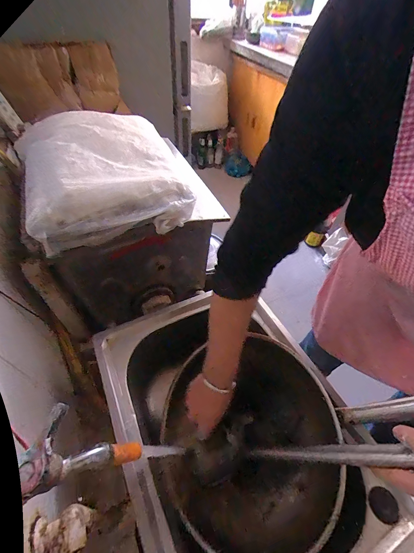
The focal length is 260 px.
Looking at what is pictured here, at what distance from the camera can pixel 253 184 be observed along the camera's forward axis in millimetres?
310

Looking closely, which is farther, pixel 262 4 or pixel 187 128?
pixel 262 4

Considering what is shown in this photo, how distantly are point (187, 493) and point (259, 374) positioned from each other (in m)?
0.238

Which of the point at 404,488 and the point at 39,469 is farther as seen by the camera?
the point at 404,488

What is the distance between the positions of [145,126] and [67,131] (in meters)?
0.176

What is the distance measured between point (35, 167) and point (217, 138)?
2105mm

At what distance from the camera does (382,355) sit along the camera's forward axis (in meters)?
0.563

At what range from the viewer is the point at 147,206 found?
43.1 centimetres

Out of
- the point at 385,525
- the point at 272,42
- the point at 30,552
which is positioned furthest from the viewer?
the point at 272,42

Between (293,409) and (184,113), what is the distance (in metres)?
1.056

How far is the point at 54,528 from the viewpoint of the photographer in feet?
1.010

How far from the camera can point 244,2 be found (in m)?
2.015

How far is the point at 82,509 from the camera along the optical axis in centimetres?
29.2

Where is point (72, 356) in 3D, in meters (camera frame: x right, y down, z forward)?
(-0.301, 0.178, 0.575)

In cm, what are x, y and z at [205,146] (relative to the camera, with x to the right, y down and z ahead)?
(-1.0, -111.6, 219.9)

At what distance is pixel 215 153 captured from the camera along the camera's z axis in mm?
2309

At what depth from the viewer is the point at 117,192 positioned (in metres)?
0.414

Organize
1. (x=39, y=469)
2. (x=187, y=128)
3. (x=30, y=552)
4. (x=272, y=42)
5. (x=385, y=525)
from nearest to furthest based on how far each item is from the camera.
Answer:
(x=39, y=469), (x=30, y=552), (x=385, y=525), (x=187, y=128), (x=272, y=42)

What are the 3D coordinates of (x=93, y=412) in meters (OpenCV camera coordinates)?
(-0.260, 0.312, 0.589)

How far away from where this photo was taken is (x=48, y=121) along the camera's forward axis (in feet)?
1.740

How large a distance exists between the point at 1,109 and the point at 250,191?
0.706m

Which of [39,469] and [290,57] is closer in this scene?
[39,469]

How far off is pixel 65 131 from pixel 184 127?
0.661 metres
